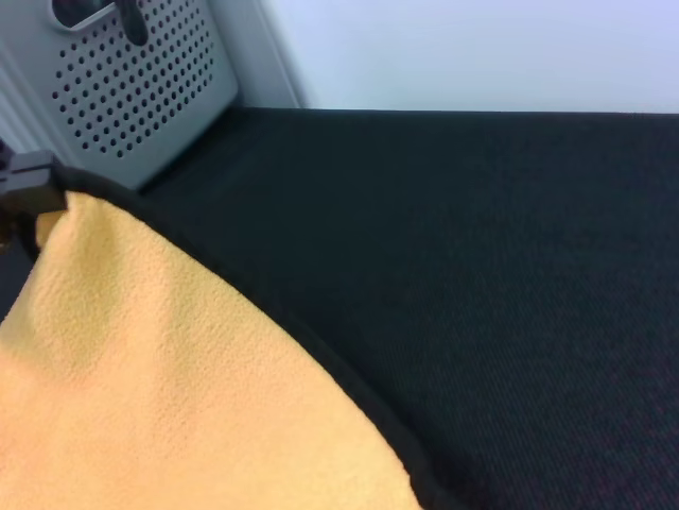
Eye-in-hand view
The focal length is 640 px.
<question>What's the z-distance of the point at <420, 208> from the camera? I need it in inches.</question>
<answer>Roughly 15.3 in.</answer>
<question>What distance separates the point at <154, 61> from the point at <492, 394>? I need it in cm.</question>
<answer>Roughly 39.0 cm in a straight line.</answer>
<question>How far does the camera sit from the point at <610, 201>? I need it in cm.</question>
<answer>Estimated at 33.8 cm.</answer>
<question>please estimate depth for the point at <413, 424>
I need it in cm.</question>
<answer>Estimated at 26.3 cm.</answer>
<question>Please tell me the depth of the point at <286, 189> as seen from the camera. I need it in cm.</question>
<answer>45.8 cm, roughly.</answer>
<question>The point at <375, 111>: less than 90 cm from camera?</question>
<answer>Yes.</answer>
